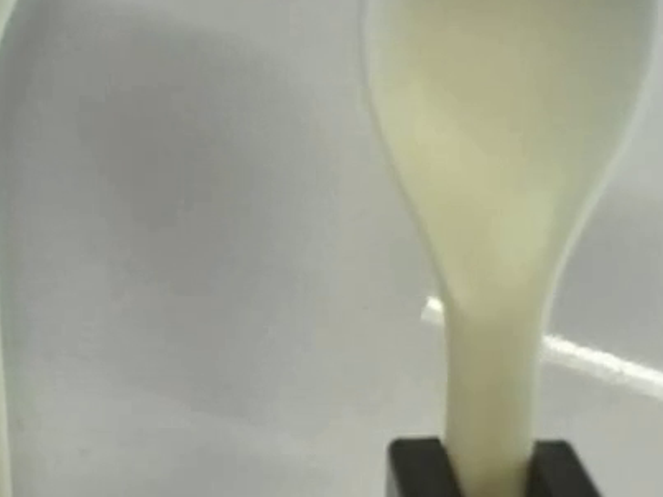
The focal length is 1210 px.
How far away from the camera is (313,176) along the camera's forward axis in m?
0.200

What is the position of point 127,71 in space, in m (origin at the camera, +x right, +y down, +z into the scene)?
(-0.032, -0.027, 0.190)

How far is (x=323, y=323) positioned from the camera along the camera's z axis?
20.6cm

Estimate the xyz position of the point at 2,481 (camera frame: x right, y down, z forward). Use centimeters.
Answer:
(-5.4, 3.9, 19.4)

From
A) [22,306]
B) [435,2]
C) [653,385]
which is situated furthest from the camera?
[653,385]

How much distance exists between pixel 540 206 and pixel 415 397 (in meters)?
0.059

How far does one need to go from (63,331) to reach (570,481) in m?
0.087

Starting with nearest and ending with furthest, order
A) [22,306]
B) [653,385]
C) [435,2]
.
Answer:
[435,2] → [22,306] → [653,385]

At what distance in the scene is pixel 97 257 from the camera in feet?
0.640

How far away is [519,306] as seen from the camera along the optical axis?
6.62 inches

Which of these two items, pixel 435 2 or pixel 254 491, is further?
pixel 254 491

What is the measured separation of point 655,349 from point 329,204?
67mm

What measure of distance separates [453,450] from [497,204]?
0.036 meters

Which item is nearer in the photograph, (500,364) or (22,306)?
(500,364)

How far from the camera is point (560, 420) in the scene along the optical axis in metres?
0.219

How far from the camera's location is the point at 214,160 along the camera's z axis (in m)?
0.196

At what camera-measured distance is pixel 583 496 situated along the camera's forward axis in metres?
0.150

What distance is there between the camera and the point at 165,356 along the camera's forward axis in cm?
20.1

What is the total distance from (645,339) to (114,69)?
105 mm

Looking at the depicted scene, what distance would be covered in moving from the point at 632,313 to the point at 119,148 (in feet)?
0.311

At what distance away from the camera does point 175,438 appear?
0.204 m

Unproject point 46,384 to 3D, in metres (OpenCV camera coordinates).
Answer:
(-0.047, 0.023, 0.197)

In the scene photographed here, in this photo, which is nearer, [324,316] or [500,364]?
[500,364]
